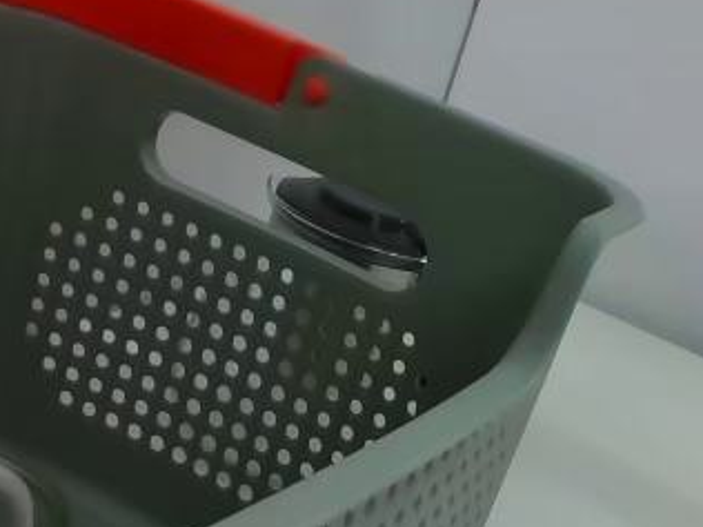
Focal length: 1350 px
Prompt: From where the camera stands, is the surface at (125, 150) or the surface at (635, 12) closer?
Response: The surface at (125, 150).

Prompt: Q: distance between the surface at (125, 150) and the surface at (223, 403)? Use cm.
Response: Approximately 9.4 cm.

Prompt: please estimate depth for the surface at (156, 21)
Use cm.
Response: Approximately 46.7 cm.

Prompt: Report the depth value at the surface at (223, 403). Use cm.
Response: Approximately 47.7 cm.

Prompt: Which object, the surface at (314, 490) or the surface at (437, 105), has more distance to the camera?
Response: The surface at (437, 105).

